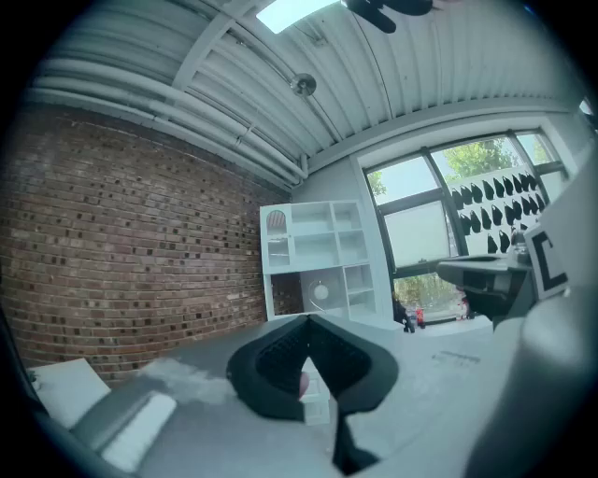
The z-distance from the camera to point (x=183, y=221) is 88.3 centimeters.
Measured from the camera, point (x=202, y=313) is 86.8 centimeters away.
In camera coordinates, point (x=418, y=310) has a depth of 124.1 centimeters.
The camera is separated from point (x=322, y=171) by 187.3 centimeters.
